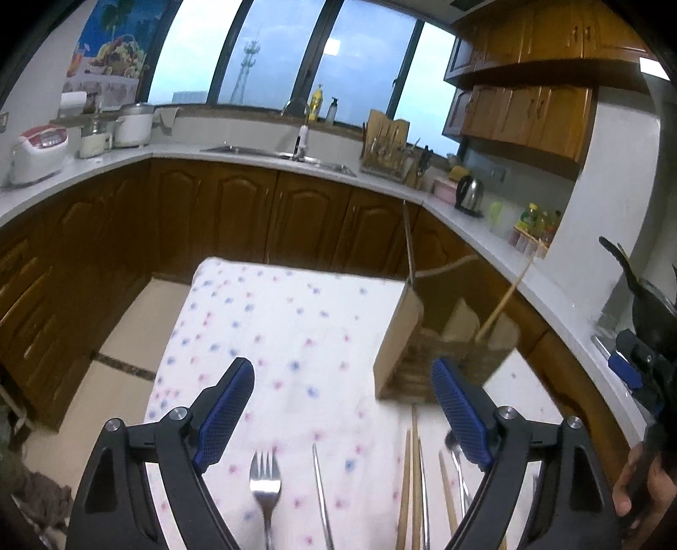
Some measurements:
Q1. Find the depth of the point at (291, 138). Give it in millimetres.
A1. 1436 millimetres or so.

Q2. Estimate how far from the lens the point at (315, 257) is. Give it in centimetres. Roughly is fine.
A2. 130 centimetres, roughly.

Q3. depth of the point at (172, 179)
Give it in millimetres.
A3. 1025 millimetres or so.

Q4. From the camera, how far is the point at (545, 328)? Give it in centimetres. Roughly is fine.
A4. I'd say 58 centimetres.

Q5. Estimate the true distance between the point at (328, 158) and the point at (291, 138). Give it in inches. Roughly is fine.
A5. That's roughly 10 inches.

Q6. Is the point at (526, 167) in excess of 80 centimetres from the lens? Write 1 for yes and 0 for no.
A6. 1

